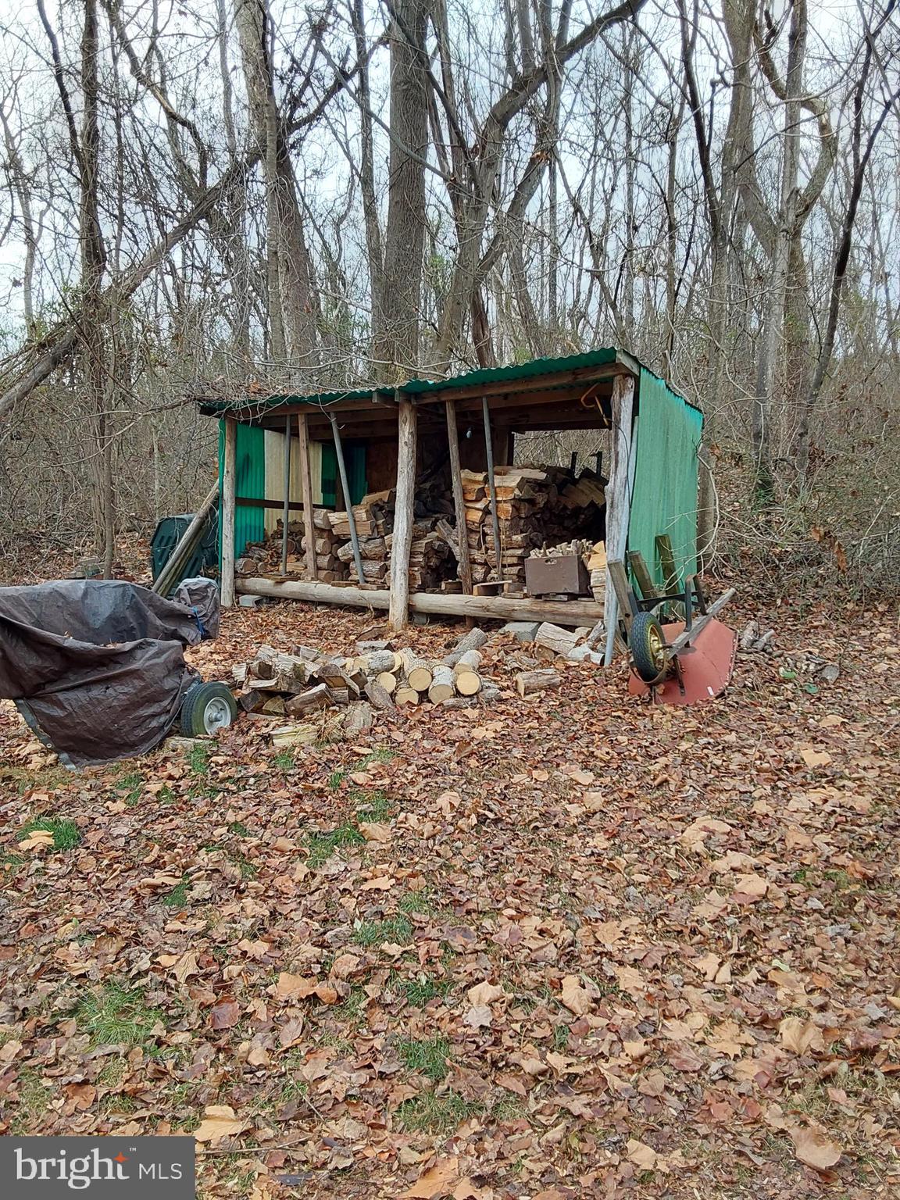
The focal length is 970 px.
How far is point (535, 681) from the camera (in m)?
5.385
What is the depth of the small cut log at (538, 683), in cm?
545.0
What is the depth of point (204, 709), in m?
5.345
